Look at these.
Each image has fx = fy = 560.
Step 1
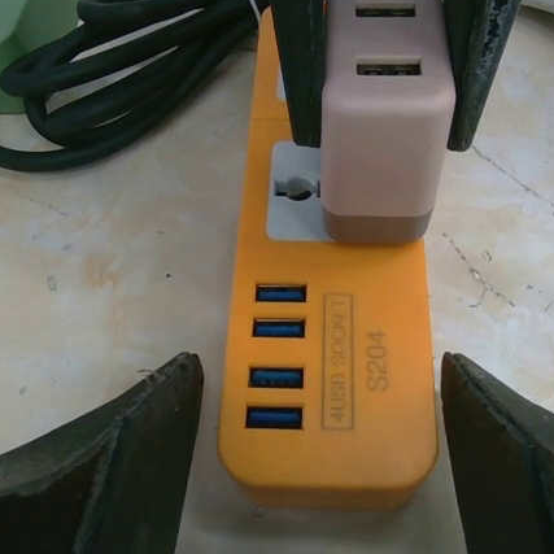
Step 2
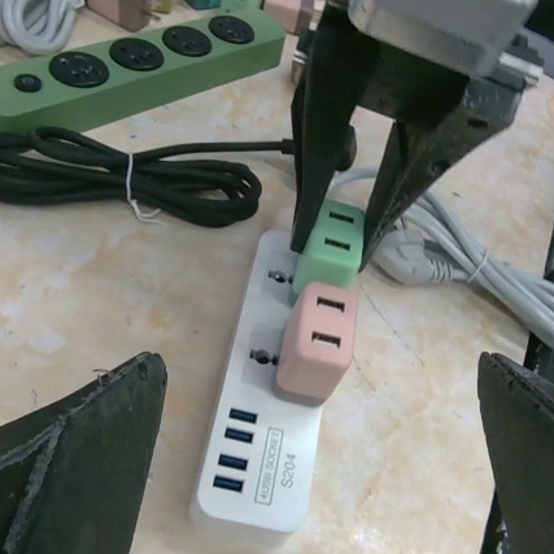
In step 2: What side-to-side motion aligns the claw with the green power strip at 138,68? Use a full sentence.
The left-right offset of the green power strip at 138,68 with respect to the end effector is 0.124 m to the left.
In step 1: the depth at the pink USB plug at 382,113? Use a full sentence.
The pink USB plug at 382,113 appears at a camera distance of 0.104 m.
